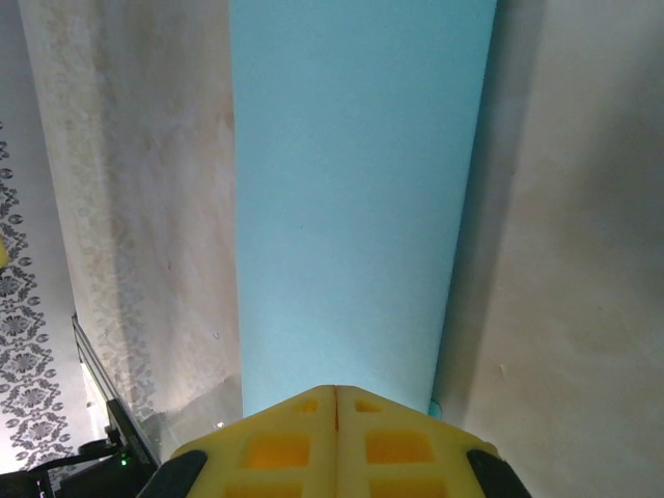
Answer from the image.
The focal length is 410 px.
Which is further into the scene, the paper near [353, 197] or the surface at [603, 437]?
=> The paper near [353, 197]
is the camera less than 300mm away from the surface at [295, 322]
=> Yes
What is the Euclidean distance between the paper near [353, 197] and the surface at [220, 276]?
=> About 95mm
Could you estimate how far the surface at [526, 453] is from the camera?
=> About 85mm
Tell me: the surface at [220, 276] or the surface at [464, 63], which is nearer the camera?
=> The surface at [464, 63]
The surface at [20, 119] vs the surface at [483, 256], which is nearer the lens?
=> The surface at [483, 256]
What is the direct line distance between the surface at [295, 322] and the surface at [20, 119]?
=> About 563mm
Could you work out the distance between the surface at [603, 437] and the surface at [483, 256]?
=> About 39mm
